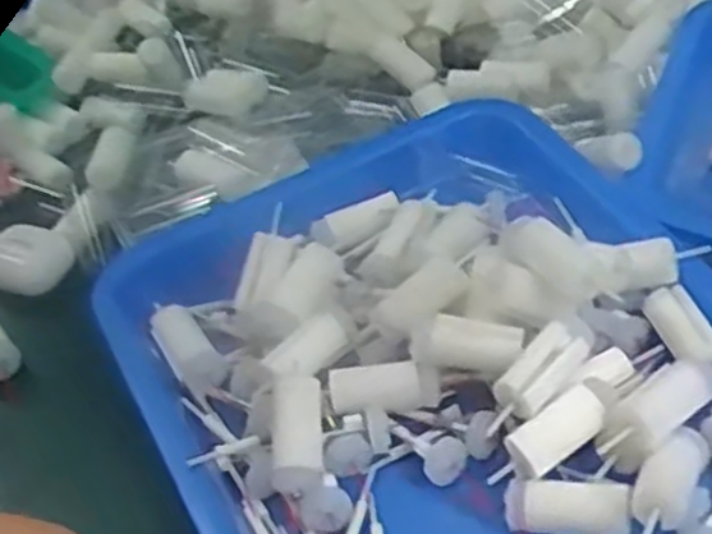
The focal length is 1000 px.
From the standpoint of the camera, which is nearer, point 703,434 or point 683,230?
point 703,434

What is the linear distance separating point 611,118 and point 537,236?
6.65 inches

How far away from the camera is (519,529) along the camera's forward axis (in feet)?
1.347

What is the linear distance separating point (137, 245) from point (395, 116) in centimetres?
17.5

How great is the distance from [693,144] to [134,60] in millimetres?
346

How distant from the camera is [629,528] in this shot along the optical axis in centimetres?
39.7

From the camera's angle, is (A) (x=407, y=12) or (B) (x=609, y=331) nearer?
(B) (x=609, y=331)

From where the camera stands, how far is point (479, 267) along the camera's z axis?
454 mm

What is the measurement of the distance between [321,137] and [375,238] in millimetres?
103

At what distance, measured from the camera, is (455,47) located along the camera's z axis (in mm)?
652

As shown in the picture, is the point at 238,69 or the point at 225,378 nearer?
the point at 225,378

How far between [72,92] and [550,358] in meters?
0.376

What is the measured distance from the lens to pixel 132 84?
636 mm

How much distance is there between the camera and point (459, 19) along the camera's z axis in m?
0.656

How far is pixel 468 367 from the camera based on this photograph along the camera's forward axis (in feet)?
1.458

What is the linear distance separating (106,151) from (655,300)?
324 millimetres

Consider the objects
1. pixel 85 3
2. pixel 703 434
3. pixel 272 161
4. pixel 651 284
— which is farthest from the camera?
pixel 85 3

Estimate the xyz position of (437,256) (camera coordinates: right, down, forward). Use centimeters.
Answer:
(3.8, -0.5, 46.2)

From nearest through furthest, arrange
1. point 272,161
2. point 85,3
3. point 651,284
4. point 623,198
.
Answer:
point 651,284
point 623,198
point 272,161
point 85,3

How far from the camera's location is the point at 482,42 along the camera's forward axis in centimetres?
64.7

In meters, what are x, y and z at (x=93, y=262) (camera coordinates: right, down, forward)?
(-0.143, -0.002, 0.543)

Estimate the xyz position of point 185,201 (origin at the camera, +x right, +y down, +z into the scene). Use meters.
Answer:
(-0.093, -0.036, 0.545)

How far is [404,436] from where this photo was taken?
443mm
